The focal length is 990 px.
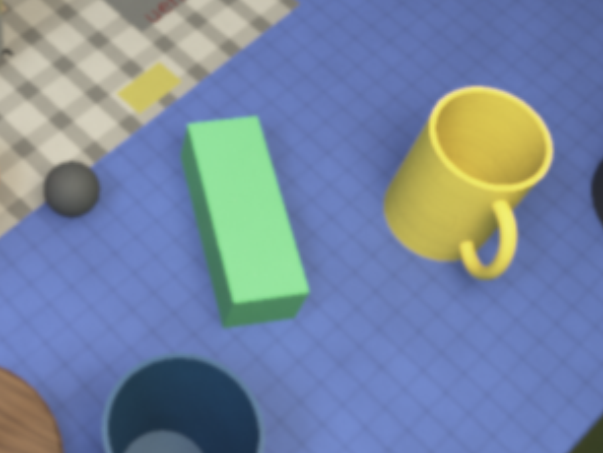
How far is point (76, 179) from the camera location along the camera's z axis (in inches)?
25.95

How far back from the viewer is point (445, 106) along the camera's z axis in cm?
69.4

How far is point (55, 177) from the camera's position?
66.0 centimetres

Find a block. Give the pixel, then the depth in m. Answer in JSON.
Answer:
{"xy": [242, 222], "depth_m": 0.669}

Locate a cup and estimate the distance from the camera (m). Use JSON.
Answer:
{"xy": [181, 437], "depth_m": 0.628}

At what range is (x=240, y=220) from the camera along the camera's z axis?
0.669 m

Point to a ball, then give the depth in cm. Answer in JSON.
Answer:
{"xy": [72, 189], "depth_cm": 65.8}

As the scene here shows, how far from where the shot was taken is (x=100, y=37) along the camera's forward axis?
0.771m
